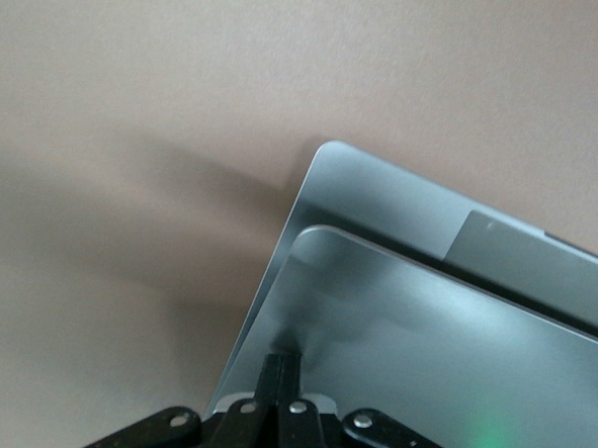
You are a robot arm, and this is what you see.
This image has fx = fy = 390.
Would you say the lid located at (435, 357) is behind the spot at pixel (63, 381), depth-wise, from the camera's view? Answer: nope
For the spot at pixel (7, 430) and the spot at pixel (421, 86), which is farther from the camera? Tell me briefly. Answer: The spot at pixel (7, 430).
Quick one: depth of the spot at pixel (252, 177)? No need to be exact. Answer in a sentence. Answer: Its depth is about 202mm.
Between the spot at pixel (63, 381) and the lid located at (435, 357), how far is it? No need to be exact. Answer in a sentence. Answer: It comes to 221mm.
